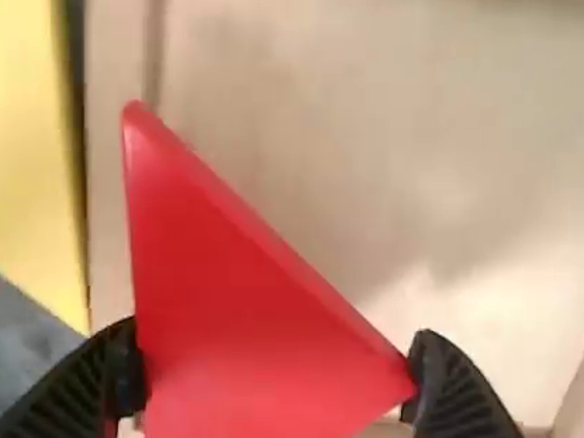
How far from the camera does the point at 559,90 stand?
0.420 feet

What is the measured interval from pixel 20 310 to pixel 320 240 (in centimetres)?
7.6

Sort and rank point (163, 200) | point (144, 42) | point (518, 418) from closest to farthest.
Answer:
point (163, 200) → point (144, 42) → point (518, 418)

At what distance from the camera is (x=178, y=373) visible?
0.117 meters

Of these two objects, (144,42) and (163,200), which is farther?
(144,42)

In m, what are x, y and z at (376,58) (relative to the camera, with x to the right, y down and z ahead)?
(0.016, -0.030, 0.124)

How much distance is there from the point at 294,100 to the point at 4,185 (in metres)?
0.065

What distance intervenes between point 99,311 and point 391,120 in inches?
3.13

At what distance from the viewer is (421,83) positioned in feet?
0.414

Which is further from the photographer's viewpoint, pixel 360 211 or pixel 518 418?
pixel 518 418

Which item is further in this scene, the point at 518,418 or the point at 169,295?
the point at 518,418

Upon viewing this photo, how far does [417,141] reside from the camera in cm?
13.1

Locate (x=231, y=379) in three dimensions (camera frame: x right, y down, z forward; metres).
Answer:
(-0.011, 0.030, 0.116)

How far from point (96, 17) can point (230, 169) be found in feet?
0.129

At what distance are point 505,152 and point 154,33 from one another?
0.243 feet

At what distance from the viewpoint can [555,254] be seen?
0.144 metres

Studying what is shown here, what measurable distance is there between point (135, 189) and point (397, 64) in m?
0.056

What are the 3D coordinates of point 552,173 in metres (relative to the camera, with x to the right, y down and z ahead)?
(0.053, -0.009, 0.135)

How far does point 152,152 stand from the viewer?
0.099m

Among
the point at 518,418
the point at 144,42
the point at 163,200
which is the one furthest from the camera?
the point at 518,418

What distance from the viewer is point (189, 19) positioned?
0.394ft

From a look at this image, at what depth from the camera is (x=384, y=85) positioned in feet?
0.413

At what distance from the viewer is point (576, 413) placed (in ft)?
0.538
